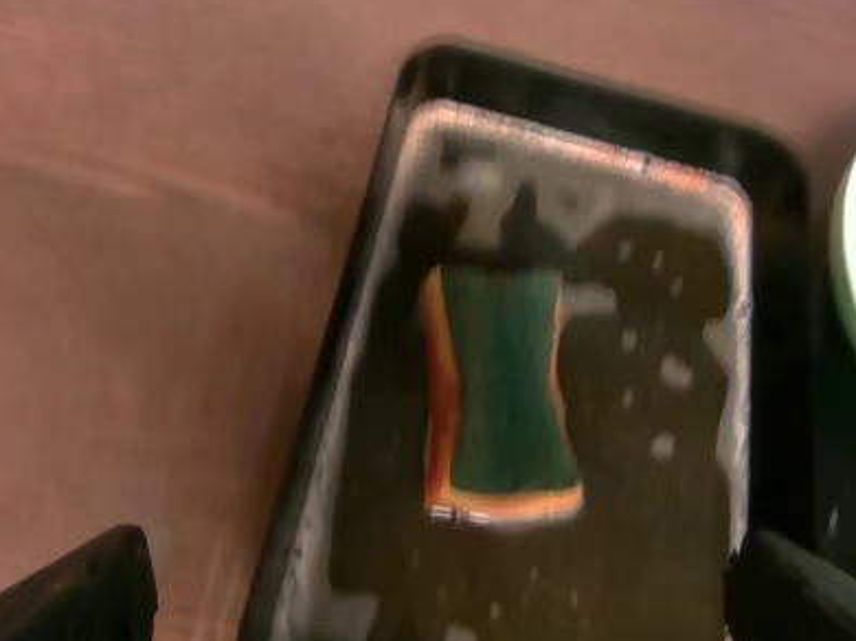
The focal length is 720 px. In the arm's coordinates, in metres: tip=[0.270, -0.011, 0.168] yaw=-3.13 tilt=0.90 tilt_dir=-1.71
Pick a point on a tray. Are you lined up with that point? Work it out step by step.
Tray: pixel (497, 93)
Going straight down, the gripper lands at: (350, 612)
Gap right in the image ≈ 0.053 m
Gap up in the image ≈ 0.221 m
Image right, in the arm's axes = (cos(yaw), sin(yaw)) = (cos(-3.13), sin(-3.13)) = (-1.000, -0.012)
Image up, in the arm's axes = (-sin(yaw), cos(yaw)) = (0.012, -1.000)
Move = gap right · image right + gap up · image up = 0.053 · (-1.000, -0.012) + 0.221 · (0.012, -1.000) = (-0.050, -0.222) m
Target = tip + move = (0.270, -0.011) + (-0.050, -0.222) = (0.220, -0.233) m
Distance to move = √((-0.050)² + (-0.222)²) = 0.228 m
Lined up (within 0.02 m)? 0.228 ≥ 0.02, so no
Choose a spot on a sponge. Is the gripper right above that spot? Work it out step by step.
Sponge: pixel (503, 468)
Going straight down, the gripper lands at: (350, 612)
Gap right in the image ≈ 0.050 m
Gap up in the image ≈ 0.047 m
Image right, in the arm's axes = (cos(yaw), sin(yaw)) = (cos(-3.13), sin(-3.13)) = (-1.000, -0.012)
Image up, in the arm's axes = (-sin(yaw), cos(yaw)) = (0.012, -1.000)
Move = gap right · image right + gap up · image up = 0.050 · (-1.000, -0.012) + 0.047 · (0.012, -1.000) = (-0.049, -0.048) m
Target = tip + move = (0.270, -0.011) + (-0.049, -0.048) = (0.221, -0.059) m
Distance to move = √((-0.049)² + (-0.048)²) = 0.069 m
Lined up (within 0.02 m)? 0.069 ≥ 0.02, so no
